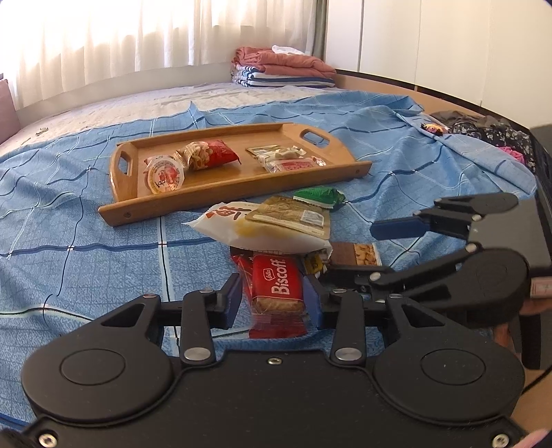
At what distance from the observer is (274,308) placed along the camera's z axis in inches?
6.05

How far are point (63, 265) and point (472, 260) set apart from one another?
1.059ft

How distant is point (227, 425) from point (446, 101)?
1.282m

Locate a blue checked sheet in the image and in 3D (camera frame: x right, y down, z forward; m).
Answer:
[69,241], at (-0.219, 0.026, 0.210)

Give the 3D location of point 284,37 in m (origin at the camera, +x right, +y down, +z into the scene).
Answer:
(0.072, -1.307, 1.535)

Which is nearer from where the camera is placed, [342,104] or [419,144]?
[419,144]

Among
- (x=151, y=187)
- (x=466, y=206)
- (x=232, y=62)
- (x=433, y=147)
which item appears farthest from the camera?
(x=232, y=62)

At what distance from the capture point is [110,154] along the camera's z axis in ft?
1.379

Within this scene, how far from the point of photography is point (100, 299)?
16.3 centimetres

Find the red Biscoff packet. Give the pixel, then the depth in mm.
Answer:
(276,286), 168 mm

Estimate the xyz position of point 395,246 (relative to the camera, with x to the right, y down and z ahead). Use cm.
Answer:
(12.2, 2.9, 24.0)

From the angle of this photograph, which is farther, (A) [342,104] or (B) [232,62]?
(B) [232,62]

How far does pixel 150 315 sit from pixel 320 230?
0.476 feet

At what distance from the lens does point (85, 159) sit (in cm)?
40.3

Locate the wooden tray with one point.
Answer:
(221,193)

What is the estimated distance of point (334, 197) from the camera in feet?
0.944

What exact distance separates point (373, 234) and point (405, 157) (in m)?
0.300

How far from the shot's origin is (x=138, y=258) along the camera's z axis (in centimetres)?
20.8

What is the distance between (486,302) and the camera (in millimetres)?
83

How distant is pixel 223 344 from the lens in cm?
14.5
